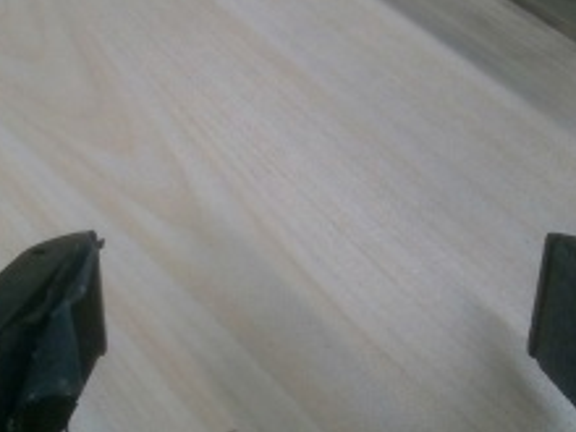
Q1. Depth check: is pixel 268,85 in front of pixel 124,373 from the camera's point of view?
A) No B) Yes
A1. A)

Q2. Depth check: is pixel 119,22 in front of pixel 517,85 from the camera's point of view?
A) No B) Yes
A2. A)

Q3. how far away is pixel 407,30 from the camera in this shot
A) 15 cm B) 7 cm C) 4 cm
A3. A)

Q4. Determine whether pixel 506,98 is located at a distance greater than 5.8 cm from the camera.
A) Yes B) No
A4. A)

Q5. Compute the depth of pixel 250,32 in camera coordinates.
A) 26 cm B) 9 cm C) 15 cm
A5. C)

